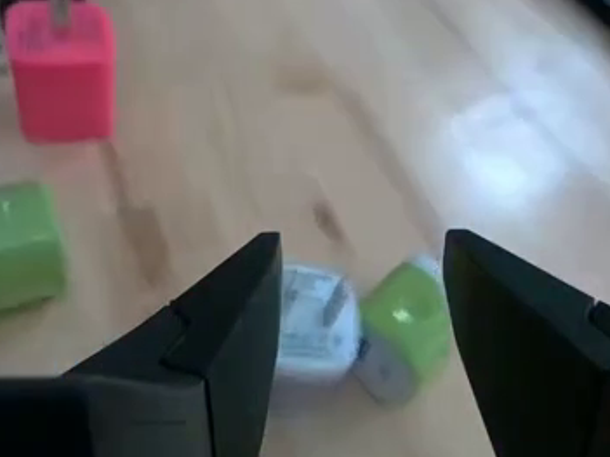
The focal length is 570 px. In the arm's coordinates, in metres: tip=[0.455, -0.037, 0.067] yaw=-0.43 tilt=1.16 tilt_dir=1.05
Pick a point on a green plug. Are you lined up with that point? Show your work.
Green plug: at (404, 317)
Spot straight below the gripper: (329, 367)
Gap right in the picture ≈ 0.023 m
Gap up in the picture ≈ 0.020 m
Picture right, in the arm's axes = (cos(yaw), sin(yaw)) = (cos(-0.43), sin(-0.43)) = (0.909, -0.417)
Picture up, in the arm's axes = (-sin(yaw), cos(yaw)) = (0.417, 0.909)
Move = gap right · picture right + gap up · picture up = 0.023 · (0.909, -0.417) + 0.020 · (0.417, 0.909) = (0.029, 0.009) m
Target = tip + move = (0.455, -0.037) + (0.029, 0.009) = (0.484, -0.028) m
Distance to move = √(0.029² + 0.009²) = 0.030 m
Lined up (within 0.02 m)? 0.030 ≥ 0.02, so no
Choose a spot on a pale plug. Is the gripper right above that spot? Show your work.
Pale plug: at (311, 327)
Spot straight below the gripper: (329, 367)
Gap right in the picture ≈ -0.005 m
Gap up in the picture ≈ 0.010 m
Picture right, in the arm's axes = (cos(yaw), sin(yaw)) = (cos(-0.43), sin(-0.43)) = (0.909, -0.417)
Picture up, in the arm's axes = (-sin(yaw), cos(yaw)) = (0.417, 0.909)
Move = gap right · picture right + gap up · picture up = -0.005 · (0.909, -0.417) + 0.010 · (0.417, 0.909) = (0.000, 0.011) m
Target = tip + move = (0.455, -0.037) + (0.000, 0.011) = (0.455, -0.026) m
Distance to move = √(0.000² + 0.011²) = 0.011 m
Lined up (within 0.02 m)? 0.011 < 0.02, so yes
